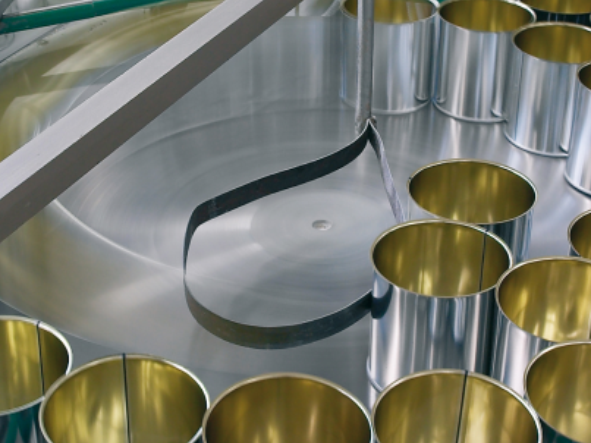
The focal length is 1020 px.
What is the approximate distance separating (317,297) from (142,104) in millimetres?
406

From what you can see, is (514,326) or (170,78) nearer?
(170,78)

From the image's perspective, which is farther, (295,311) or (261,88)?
(261,88)

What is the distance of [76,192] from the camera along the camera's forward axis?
3.31ft

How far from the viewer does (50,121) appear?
109cm

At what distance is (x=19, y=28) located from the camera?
3.92 feet

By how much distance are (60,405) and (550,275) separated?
14.6 inches

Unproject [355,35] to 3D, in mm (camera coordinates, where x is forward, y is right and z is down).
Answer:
(1111, 66, -202)

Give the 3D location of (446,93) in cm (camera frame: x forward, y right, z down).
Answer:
(111, 17, -14)

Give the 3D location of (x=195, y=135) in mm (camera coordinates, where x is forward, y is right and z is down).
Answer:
(1102, -107, -92)

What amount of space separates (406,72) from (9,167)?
701mm

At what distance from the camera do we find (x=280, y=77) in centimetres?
117

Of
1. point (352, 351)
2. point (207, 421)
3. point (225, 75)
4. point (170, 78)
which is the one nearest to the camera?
point (170, 78)

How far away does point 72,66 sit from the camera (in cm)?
120

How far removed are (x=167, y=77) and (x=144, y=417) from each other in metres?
0.29

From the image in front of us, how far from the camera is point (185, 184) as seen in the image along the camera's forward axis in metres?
1.03

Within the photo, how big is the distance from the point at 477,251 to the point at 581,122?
226 millimetres

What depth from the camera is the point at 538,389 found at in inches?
26.3

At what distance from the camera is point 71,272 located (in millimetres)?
897

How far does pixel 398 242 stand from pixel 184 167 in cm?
31

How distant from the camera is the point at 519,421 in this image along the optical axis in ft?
2.06

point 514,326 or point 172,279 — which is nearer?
point 514,326

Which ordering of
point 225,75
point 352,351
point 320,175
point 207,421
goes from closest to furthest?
1. point 207,421
2. point 352,351
3. point 320,175
4. point 225,75
